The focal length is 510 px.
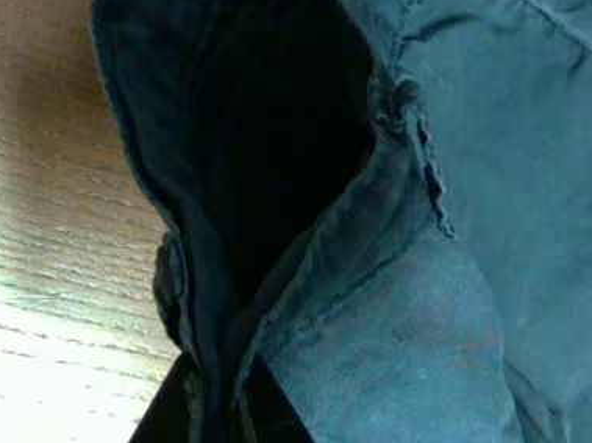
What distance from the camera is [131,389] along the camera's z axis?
0.535 feet

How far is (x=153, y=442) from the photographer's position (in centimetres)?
6.3

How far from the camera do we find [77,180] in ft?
0.475

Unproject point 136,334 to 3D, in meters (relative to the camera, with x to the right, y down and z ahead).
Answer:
(-0.052, 0.037, 0.161)

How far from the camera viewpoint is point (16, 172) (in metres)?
0.137

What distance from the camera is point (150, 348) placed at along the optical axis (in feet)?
0.537

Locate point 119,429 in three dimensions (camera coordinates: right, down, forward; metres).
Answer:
(-0.059, 0.069, 0.163)

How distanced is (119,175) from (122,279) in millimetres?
33

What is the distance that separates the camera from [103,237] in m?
0.151

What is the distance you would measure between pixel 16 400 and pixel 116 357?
0.032 meters

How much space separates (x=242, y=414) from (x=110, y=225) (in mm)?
98

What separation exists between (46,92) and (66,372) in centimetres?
8.7

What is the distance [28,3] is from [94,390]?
120mm

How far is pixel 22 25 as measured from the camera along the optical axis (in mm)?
131

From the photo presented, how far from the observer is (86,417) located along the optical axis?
158 mm

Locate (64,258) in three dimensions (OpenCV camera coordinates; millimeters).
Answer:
(-71, 11, 147)

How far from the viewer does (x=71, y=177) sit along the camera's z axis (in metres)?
0.144
